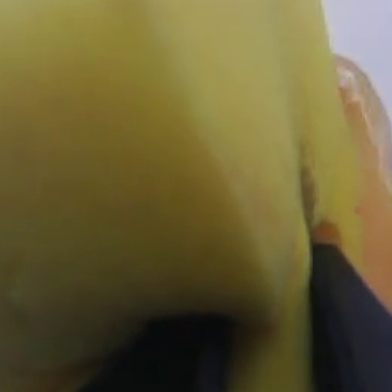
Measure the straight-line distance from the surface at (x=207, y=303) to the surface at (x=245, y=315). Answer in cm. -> 0.6 cm
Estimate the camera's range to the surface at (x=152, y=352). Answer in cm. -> 8.5 cm
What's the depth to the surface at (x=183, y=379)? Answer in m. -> 0.079 m
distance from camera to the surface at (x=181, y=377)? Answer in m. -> 0.079 m
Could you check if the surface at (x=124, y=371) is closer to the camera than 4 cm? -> No
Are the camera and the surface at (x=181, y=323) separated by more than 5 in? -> No
